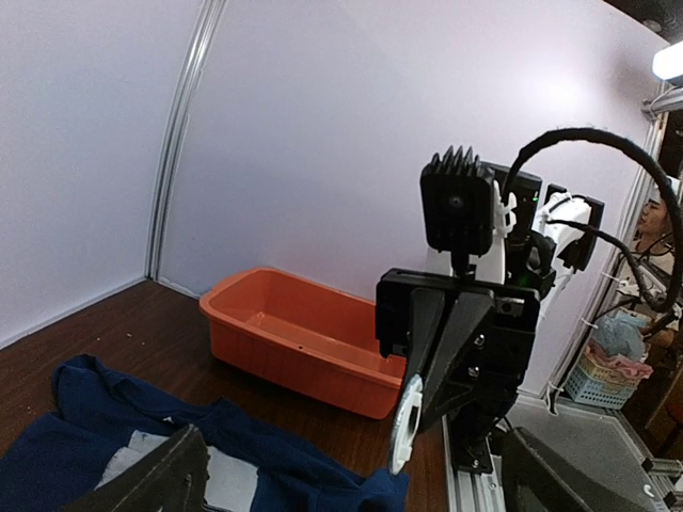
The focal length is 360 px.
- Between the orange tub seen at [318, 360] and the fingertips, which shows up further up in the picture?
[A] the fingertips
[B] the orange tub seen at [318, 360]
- [B]
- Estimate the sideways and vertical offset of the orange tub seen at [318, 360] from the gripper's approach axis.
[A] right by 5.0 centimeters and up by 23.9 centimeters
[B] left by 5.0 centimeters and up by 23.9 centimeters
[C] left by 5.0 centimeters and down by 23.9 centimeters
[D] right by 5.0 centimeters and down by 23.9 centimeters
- [C]
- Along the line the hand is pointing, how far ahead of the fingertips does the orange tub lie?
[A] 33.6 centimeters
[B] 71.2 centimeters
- [A]
